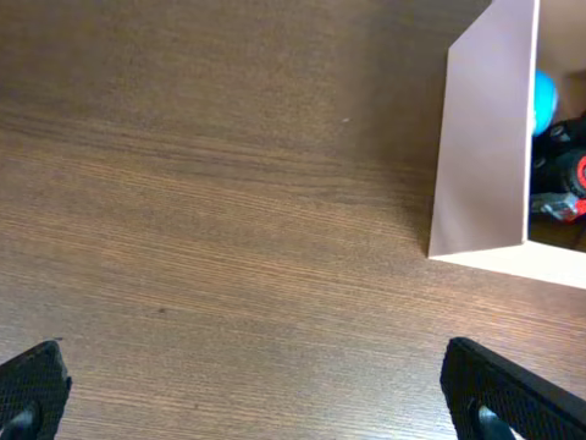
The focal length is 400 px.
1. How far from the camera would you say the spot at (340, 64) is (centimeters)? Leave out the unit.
33.9
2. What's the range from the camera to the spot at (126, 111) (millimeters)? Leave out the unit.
302
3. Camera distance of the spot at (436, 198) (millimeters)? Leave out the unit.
329
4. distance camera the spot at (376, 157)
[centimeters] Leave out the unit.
33.0
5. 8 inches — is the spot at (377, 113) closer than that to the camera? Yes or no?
No.
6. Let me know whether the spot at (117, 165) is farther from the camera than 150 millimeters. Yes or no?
Yes.
